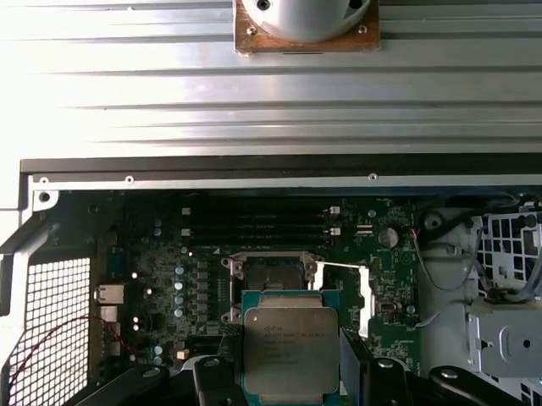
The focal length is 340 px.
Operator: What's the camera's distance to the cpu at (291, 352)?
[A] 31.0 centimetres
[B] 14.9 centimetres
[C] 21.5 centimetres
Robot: B
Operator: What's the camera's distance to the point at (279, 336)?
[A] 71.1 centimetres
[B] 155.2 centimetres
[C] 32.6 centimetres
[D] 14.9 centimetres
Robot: D
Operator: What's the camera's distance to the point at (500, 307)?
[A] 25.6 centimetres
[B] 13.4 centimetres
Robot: A
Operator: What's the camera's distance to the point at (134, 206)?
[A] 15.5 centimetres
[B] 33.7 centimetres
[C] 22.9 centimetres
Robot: B
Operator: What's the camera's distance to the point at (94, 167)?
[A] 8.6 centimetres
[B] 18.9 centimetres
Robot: B
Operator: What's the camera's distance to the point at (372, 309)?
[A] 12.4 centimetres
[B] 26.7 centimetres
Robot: B
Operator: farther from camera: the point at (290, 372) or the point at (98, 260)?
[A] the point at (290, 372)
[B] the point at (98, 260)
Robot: B
